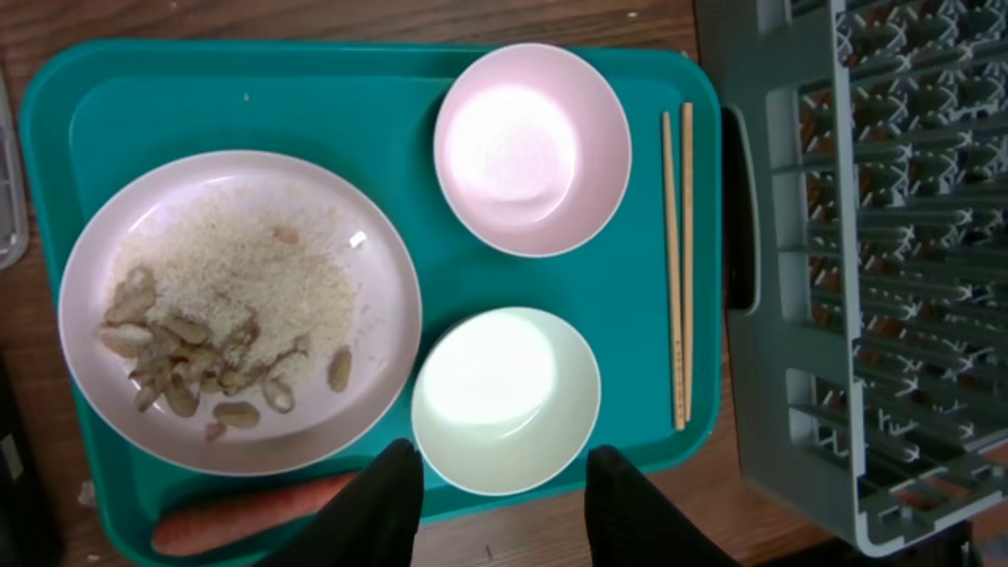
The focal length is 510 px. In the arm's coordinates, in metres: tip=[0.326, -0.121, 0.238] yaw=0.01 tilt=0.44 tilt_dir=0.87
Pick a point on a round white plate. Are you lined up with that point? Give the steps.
Round white plate: pixel (295, 438)
Spot straight below the gripper: (392, 292)
Gap right in the image: about -0.060 m
Gap up in the image: about -0.089 m
Image right, in the arm's axes = (cos(yaw), sin(yaw)) = (cos(0.01), sin(0.01)) = (1.000, 0.010)
Image up, in the arm's axes = (-sin(yaw), cos(yaw)) = (-0.010, 1.000)
Move = gap right * image right + gap up * image up = -0.060 * (1.000, 0.010) + (-0.089) * (-0.010, 1.000) = (-0.059, -0.090) m
Goal = tip + move = (0.326, -0.121) + (-0.059, -0.090) = (0.267, -0.211) m
Length of the move = sqrt((-0.059)^2 + (-0.090)^2) = 0.108 m
Lined up (within 0.02 m)? 0.108 >= 0.02, so no
